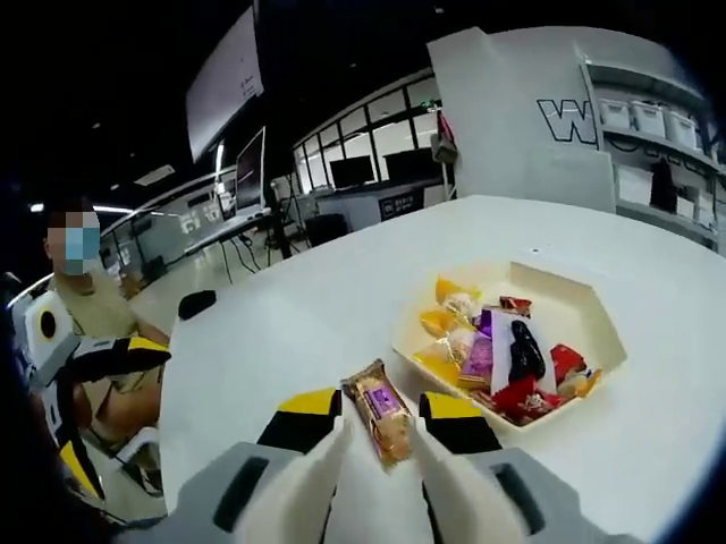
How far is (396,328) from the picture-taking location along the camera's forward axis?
0.256m

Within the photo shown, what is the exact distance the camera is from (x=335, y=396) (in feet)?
0.315

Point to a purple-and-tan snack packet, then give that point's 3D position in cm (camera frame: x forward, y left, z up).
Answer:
(379, 411), at (14.7, -0.2, -8.7)

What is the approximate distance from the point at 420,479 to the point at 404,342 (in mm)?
109

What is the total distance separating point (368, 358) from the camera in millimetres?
221

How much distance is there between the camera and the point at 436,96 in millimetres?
2598

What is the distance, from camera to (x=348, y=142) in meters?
4.163

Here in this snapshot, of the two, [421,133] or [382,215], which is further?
[421,133]

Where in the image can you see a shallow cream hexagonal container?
[590,329]

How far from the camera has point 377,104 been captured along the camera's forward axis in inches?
130.30

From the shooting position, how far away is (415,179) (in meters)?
2.456

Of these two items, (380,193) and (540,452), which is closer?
(540,452)

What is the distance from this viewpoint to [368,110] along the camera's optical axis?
3.486 metres

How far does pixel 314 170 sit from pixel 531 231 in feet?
18.494

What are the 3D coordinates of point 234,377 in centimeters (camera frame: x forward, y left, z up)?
(21.7, 15.8, -10.3)

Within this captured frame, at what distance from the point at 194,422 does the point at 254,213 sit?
0.540m

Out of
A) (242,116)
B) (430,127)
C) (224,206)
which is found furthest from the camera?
(224,206)

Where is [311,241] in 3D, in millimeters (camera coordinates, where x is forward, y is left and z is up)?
(2655, 756, 493)
